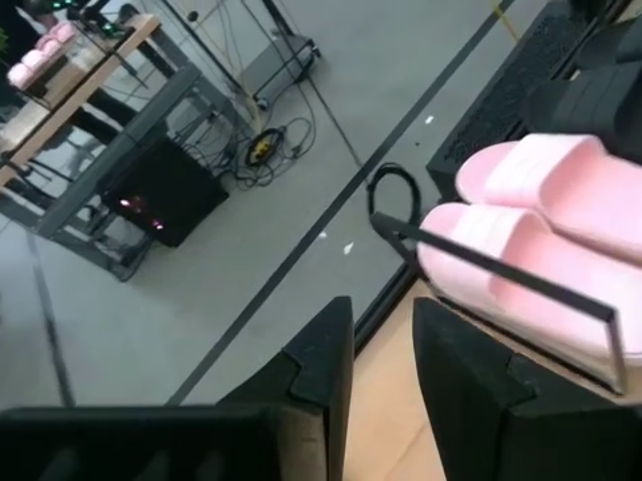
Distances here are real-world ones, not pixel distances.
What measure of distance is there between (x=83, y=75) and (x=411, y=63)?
162.4cm

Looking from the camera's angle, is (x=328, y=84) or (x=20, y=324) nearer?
(x=328, y=84)

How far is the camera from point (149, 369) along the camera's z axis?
2.053 meters

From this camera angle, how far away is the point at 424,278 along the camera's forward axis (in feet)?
1.667

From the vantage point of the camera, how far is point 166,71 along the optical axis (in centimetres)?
250.5

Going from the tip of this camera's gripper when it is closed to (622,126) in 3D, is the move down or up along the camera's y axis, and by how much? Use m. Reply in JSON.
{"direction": "up", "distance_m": 0.129}

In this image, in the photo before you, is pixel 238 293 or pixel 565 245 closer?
pixel 565 245

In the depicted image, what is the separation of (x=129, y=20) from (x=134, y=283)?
1.411 metres

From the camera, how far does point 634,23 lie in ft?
1.444

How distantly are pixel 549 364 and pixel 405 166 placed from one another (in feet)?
5.019

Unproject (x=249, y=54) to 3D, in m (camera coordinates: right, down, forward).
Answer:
(-0.487, -1.281, 3.011)

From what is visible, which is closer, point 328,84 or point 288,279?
point 288,279

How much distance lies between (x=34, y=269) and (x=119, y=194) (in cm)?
164.5

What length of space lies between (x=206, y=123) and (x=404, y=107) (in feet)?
4.320

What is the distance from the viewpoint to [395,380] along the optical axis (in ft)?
1.587

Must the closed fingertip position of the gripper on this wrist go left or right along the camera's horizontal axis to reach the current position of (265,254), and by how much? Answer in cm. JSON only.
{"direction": "left", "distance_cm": 27.3}

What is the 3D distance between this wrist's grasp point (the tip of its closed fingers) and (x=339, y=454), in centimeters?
3.8

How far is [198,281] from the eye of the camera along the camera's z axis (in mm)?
2214

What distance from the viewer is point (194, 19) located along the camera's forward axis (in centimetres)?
239.1

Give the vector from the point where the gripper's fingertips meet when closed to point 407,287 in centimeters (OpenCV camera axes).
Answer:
(9.0, 3.9, 42.3)

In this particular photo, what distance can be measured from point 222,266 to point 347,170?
2.545ft

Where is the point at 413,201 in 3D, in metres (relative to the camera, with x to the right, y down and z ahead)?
(0.353, -0.149, 1.622)

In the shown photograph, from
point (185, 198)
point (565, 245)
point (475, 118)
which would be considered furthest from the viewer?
point (185, 198)

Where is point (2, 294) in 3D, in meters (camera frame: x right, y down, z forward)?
(-2.445, 0.417, 3.442)

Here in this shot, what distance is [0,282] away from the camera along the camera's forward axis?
3581mm

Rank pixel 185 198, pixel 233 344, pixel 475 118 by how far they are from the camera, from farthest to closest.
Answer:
pixel 185 198, pixel 233 344, pixel 475 118

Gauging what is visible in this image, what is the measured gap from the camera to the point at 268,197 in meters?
2.281
